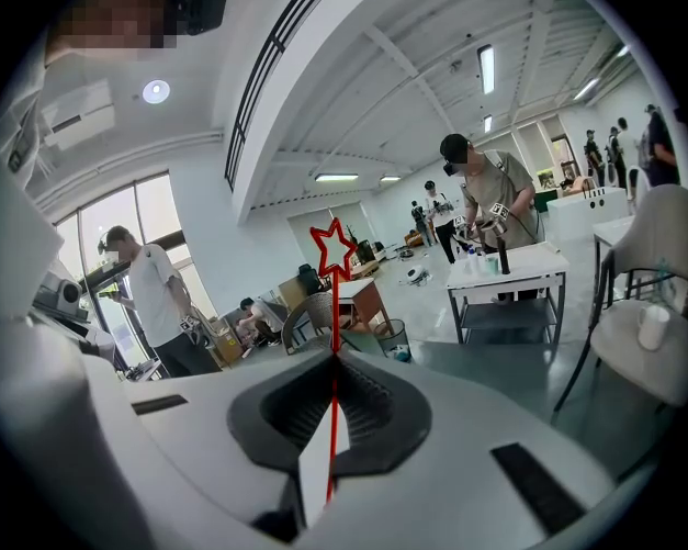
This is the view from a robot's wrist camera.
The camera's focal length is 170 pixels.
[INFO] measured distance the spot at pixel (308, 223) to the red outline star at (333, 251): 4 ft
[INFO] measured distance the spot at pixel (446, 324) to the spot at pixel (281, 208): 14 ft
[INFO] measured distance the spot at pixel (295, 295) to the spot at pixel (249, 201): 8 ft
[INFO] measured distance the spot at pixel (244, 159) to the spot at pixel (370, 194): 16 ft
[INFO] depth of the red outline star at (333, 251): 16 ft
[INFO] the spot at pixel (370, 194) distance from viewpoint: 19 ft
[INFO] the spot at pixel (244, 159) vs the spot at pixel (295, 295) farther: The spot at pixel (295, 295)
